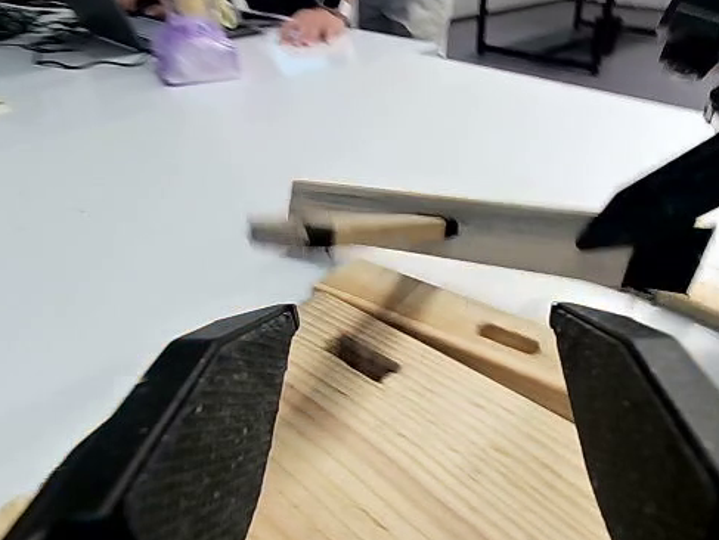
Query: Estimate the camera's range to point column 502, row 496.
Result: approx. 15.1 centimetres
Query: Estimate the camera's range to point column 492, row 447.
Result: approx. 16.7 centimetres
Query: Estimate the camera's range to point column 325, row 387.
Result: approx. 20.0 centimetres
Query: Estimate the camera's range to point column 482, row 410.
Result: approx. 18.2 centimetres
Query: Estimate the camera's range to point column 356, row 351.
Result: approx. 21.6 centimetres
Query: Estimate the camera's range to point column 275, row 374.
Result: approx. 9.0 centimetres
